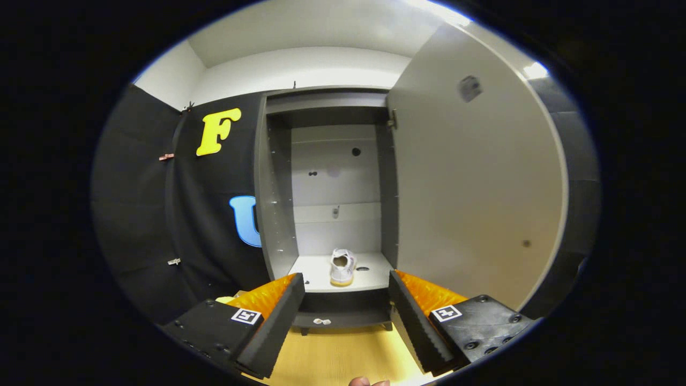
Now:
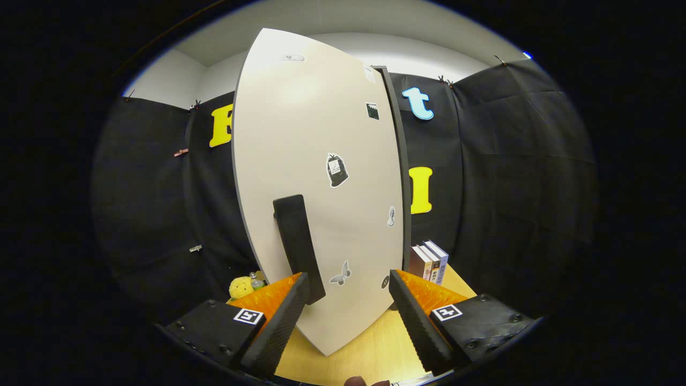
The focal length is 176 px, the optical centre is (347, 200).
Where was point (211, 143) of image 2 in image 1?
[198, 152]
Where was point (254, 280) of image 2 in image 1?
hidden
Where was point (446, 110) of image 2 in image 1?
hidden
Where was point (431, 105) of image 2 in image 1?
hidden
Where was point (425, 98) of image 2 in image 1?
hidden
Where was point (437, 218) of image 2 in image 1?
hidden
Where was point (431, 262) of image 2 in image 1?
hidden
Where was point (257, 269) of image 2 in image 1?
[239, 290]
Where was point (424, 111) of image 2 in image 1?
hidden
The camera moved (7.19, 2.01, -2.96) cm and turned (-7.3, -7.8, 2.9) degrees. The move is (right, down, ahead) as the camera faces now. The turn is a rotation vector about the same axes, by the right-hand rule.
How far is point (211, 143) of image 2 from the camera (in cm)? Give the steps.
In image 1: (198, 152)
Lens distortion: too large to triangulate
Estimated depth ≈ 71.7 cm
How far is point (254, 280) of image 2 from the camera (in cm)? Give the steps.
In image 1: hidden, so can't triangulate
Estimated depth ≈ 54.6 cm
